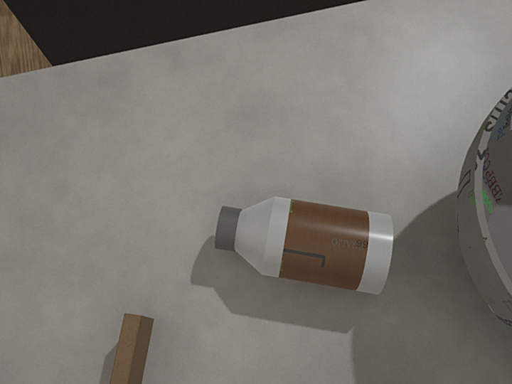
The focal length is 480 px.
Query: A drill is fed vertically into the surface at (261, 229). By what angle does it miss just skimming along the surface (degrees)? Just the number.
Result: 57
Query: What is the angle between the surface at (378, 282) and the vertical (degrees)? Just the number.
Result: 35
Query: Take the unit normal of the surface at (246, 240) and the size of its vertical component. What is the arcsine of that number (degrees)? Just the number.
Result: 46
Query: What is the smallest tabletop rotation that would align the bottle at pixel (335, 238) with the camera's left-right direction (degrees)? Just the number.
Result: 10
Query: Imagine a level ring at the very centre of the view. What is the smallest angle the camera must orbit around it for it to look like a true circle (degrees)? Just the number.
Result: 18
